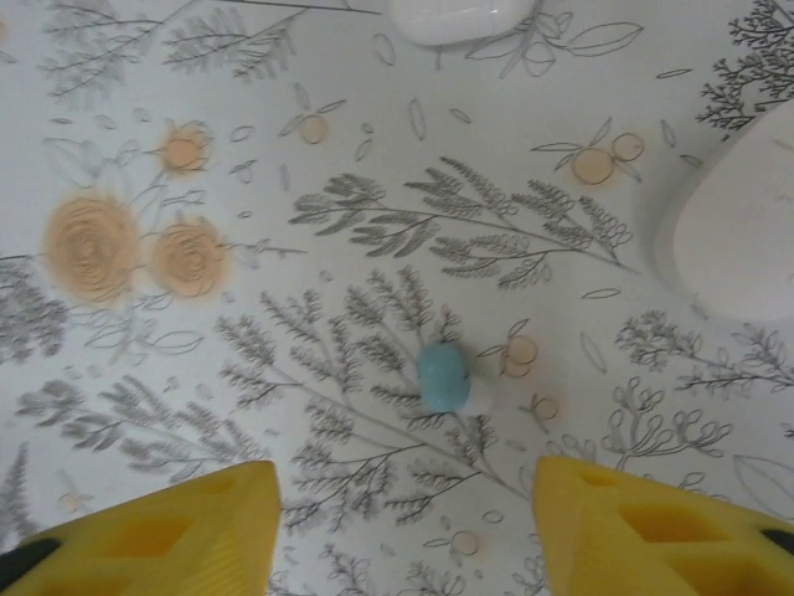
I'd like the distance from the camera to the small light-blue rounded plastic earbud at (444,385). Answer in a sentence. Seen from the camera, the small light-blue rounded plastic earbud at (444,385) lies at a depth of 0.15 m.
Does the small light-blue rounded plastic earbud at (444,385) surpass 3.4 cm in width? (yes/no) no
